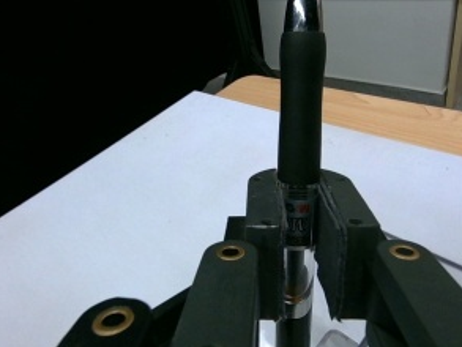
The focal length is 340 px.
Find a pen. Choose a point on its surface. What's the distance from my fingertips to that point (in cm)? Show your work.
Where the fingertips would meet: at (292, 202), depth ≈ 11.2 cm
Pen: at (301, 38), depth ≈ 8.9 cm
Ahead = object depth − fingertip depth = 8.9 − 11.2 = -2.3 cm
Right of the fingertips ≈ 0.1 cm
Down from the fingertips ≈ -4.4 cm
Straight-line distance = √(ahead² + right² + down²) = √((-2.3)² + 0.1² + (-4.4)²) = 5.0 cm
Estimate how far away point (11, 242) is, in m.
0.311
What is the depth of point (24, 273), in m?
0.278
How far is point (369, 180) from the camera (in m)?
0.275
